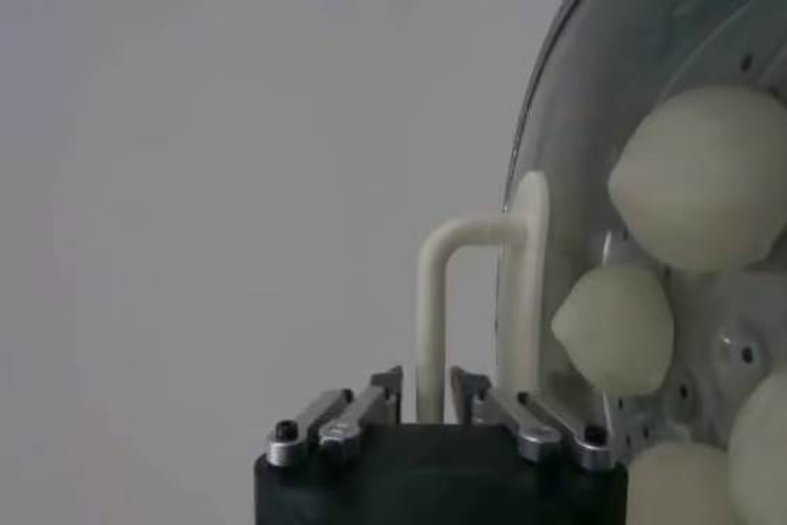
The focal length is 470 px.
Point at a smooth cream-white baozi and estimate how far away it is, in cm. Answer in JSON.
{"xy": [716, 120], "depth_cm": 19.7}
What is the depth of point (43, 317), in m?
0.541
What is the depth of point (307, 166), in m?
0.514
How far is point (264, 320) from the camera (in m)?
0.552
